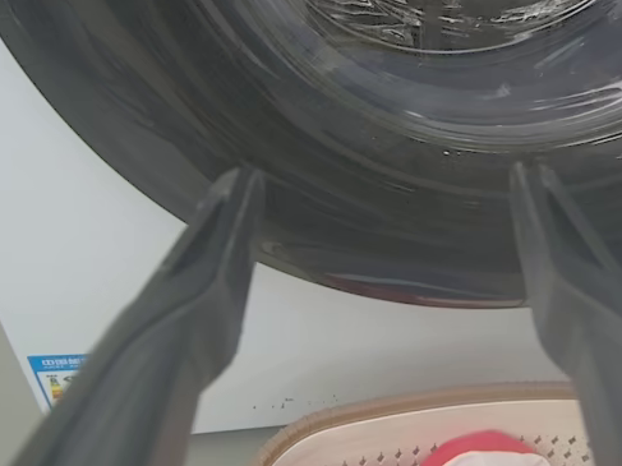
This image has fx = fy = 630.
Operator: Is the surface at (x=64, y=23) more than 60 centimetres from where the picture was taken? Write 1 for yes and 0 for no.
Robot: 0
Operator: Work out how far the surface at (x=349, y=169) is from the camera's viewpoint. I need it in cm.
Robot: 35.1 centimetres
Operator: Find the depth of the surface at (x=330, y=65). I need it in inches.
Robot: 13.8 inches
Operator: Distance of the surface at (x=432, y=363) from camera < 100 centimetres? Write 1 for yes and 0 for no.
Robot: 1
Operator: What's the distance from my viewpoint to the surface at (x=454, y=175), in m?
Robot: 0.356 metres
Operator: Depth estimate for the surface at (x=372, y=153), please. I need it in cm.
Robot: 35.1 centimetres
